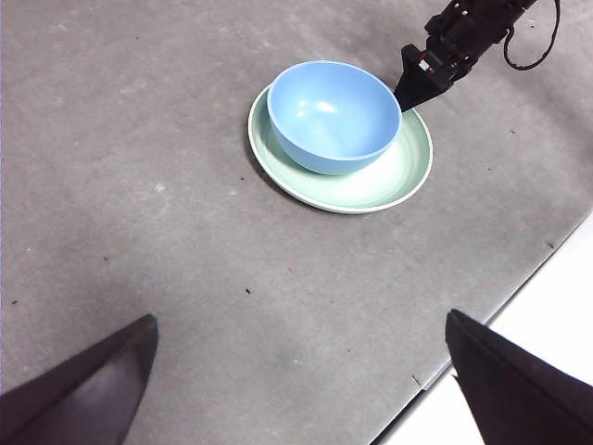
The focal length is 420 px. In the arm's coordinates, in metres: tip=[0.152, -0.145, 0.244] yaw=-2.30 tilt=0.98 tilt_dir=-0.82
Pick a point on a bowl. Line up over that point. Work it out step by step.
Bowl: pixel (334, 115)
Spot straight below the gripper: (267, 442)
Error right in the picture ≈ 0.060 m
Error up in the picture ≈ 0.326 m
Picture right, in the arm's axes = (cos(yaw), sin(yaw)) = (cos(-2.30), sin(-2.30)) = (-0.666, -0.746)
Picture up, in the arm's axes = (-sin(yaw), cos(yaw)) = (0.746, -0.666)
Move = error right × picture right + error up × picture up = 0.060 × (-0.666, -0.746) + 0.326 × (0.746, -0.666) = (0.203, -0.262) m
Goal = tip + move = (0.152, -0.145) + (0.203, -0.262) = (0.355, -0.407) m
Distance to move = √(0.203² + (-0.262)²) = 0.331 m
Lined up already (within 0.02 m)? 0.331 ≥ 0.02, so no
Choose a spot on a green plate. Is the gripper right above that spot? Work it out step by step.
Green plate: pixel (385, 183)
Spot straight below the gripper: (267, 442)
Error right in the picture ≈ 0.116 m
Error up in the picture ≈ 0.250 m
Picture right, in the arm's axes = (cos(yaw), sin(yaw)) = (cos(-2.30), sin(-2.30)) = (-0.666, -0.746)
Picture up, in the arm's axes = (-sin(yaw), cos(yaw)) = (0.746, -0.666)
Move = error right × picture right + error up × picture up = 0.116 × (-0.666, -0.746) + 0.250 × (0.746, -0.666) = (0.109, -0.253) m
Goal = tip + move = (0.152, -0.145) + (0.109, -0.253) = (0.261, -0.398) m
Distance to move = √(0.109² + (-0.253)²) = 0.275 m
Lined up (within 0.02 m)? 0.275 ≥ 0.02, so no
